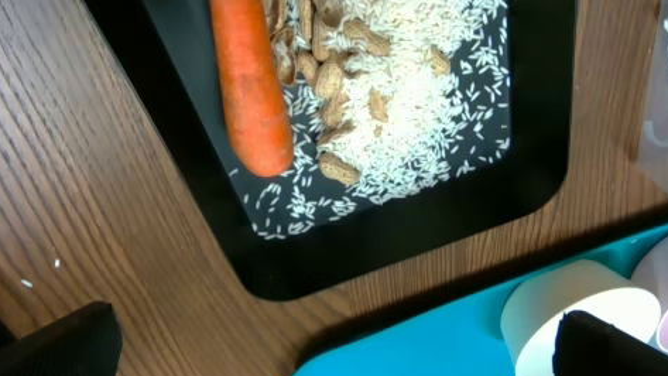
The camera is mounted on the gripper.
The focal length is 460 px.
The depth of the spot at (170, 178) is 0.245 metres.
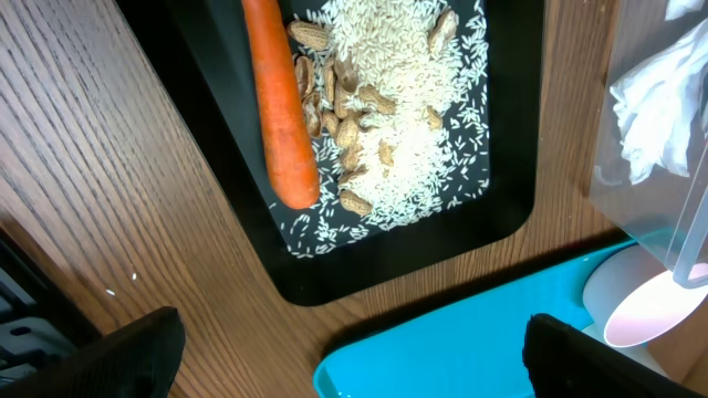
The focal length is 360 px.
The depth of the spot at (524, 213) is 0.256 metres.
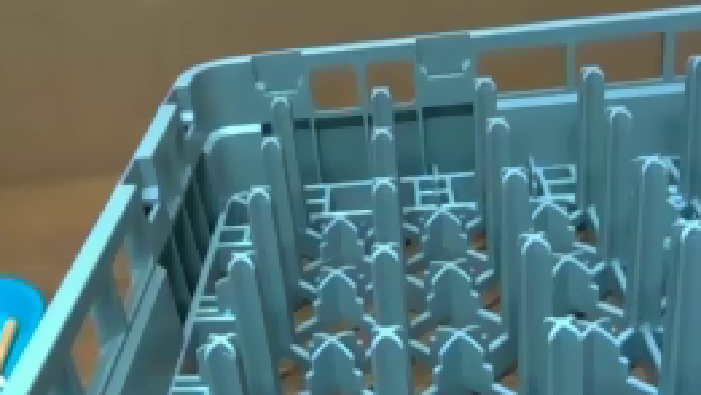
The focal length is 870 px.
The depth of the spot at (36, 178) is 0.634 metres.
